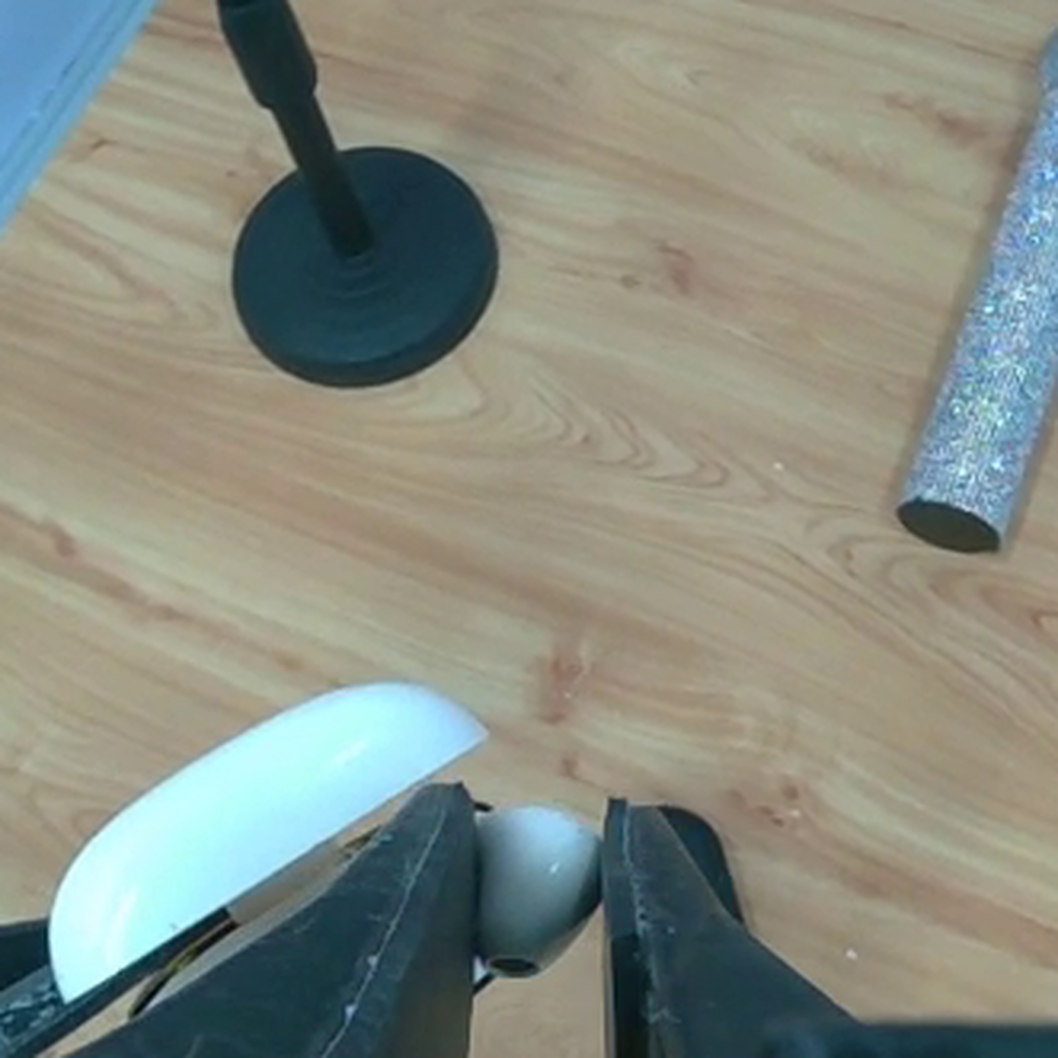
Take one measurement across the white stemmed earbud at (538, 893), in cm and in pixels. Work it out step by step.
Real size ~ 1.7 cm
Edge pixels: (538, 807), (538, 970)
Size in the image = 970 - 807 = 163 px
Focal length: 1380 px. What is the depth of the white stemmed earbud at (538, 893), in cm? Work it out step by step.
Distance from the camera = focal length * real size / size in the image = 1380 * 1.7 / 163 = 14.4 cm
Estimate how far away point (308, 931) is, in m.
0.10
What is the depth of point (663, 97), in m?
0.59
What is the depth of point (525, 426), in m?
0.54
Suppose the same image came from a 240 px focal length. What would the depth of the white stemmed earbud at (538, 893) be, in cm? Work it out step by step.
Distance from the camera = focal length * real size / size in the image = 240 * 1.7 / 163 = 2.5 cm
